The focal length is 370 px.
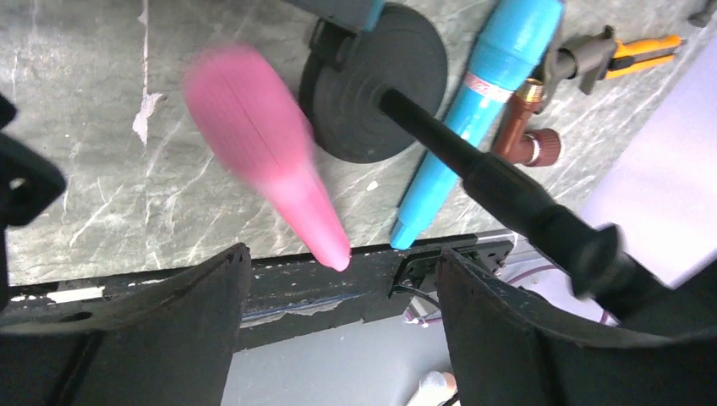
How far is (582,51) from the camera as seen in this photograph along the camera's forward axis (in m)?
0.303

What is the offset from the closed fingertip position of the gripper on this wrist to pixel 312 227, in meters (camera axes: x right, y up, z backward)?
(-0.026, 0.002, -0.107)

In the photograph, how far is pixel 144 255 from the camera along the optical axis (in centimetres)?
25.2

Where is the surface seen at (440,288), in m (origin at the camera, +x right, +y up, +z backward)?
(0.031, -0.030, -0.134)

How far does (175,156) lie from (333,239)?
0.406 feet

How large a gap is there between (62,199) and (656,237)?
2.251 ft

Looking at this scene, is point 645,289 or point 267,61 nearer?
point 645,289

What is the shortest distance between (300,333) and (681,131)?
57.1 cm

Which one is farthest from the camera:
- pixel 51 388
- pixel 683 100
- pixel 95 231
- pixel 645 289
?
pixel 683 100

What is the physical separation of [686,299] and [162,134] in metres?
0.243

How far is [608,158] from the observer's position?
512mm

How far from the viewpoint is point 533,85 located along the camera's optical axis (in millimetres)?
306

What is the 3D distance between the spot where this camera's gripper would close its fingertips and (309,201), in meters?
0.095

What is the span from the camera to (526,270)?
622 millimetres

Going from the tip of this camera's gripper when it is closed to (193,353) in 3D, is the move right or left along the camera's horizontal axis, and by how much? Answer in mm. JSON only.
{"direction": "left", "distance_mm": 37}

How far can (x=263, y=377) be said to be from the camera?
0.423m

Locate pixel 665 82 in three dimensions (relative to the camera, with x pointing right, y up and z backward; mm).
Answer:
(388, 155, -454)

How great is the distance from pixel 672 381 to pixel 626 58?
0.410 metres

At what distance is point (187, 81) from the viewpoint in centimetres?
19.6

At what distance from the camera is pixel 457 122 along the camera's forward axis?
28.2 cm

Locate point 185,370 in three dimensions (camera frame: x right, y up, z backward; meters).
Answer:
(-0.043, -0.042, -0.091)

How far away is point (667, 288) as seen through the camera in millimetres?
118

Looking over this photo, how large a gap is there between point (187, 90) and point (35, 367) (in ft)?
0.582

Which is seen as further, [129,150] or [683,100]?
[683,100]

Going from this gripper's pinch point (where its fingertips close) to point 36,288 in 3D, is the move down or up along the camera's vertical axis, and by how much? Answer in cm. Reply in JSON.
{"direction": "down", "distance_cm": 3.6}

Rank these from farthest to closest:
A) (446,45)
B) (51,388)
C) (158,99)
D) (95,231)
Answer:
(446,45) → (95,231) → (158,99) → (51,388)

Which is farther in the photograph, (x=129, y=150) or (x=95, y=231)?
(x=95, y=231)
